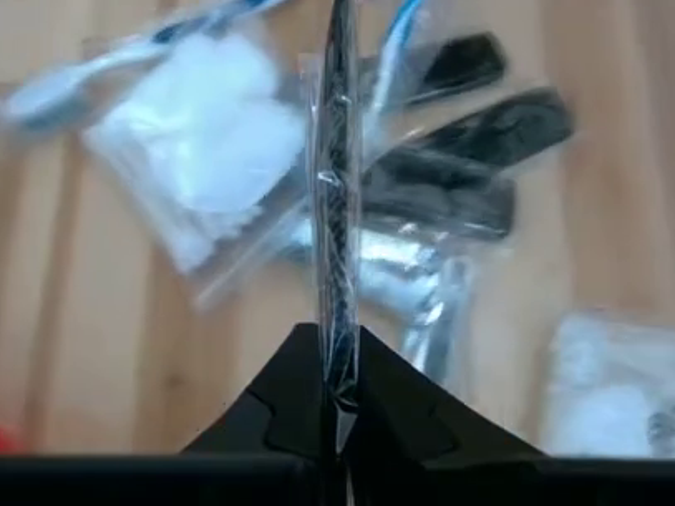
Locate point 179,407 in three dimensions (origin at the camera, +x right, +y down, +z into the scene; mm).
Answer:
(-61, 60, 203)

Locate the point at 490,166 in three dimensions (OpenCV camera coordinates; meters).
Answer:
(0.066, -0.038, 0.243)

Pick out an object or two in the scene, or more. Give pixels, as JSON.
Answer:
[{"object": "thin clear packet", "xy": [335, 151]}]

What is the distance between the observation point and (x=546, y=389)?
0.220m

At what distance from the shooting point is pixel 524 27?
26.8 centimetres

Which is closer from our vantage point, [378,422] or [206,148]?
[378,422]

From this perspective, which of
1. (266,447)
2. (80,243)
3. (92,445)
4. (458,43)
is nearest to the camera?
(266,447)

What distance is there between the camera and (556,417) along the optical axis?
21.7 cm

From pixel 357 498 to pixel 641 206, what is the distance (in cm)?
21.4

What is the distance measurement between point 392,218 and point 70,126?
149mm

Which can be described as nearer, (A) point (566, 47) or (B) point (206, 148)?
(B) point (206, 148)

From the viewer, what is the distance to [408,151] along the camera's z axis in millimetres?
241

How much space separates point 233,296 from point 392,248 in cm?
6.8

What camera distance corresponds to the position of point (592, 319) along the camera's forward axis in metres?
0.230

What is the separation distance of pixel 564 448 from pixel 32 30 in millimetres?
295

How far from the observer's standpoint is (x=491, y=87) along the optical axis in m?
0.257

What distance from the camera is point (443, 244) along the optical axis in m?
0.230

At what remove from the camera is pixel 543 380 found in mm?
221
